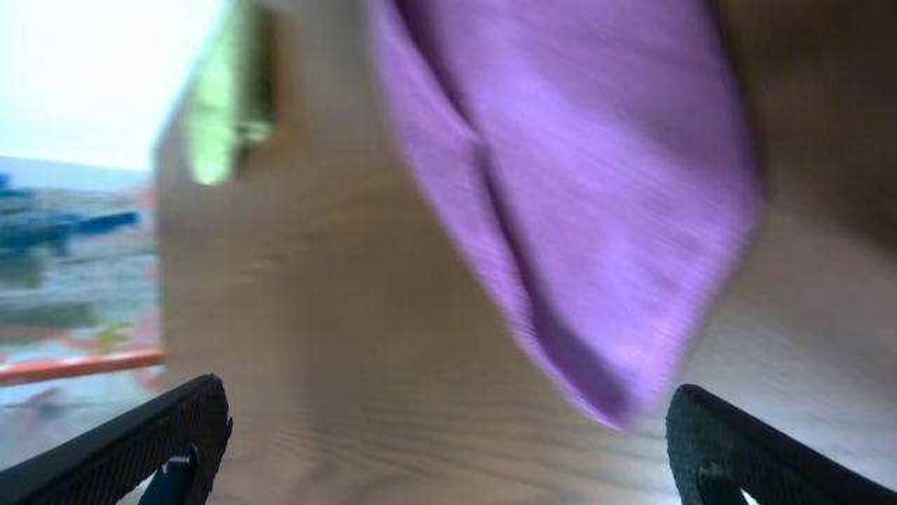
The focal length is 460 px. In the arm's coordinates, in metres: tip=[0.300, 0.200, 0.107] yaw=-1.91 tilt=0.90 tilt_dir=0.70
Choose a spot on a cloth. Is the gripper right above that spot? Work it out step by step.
Cloth: at (565, 104)
Going straight down, the gripper lands at: (662, 341)
Gap right in the image: about -0.043 m
Gap up in the image: about 0.097 m
Image right, in the arm's axes = (cos(yaw), sin(yaw)) = (cos(-1.91), sin(-1.91)) = (-0.333, -0.943)
Image up, in the arm's axes = (-sin(yaw), cos(yaw)) = (0.943, -0.333)
Move = gap right * image right + gap up * image up = -0.043 * (-0.333, -0.943) + 0.097 * (0.943, -0.333) = (0.106, 0.008) m
Target = tip + move = (0.300, 0.200) + (0.106, 0.008) = (0.406, 0.208) m
Length of the move = sqrt(0.106^2 + 0.008^2) = 0.106 m
Lined up (within 0.02 m)? 0.106 >= 0.02, so no
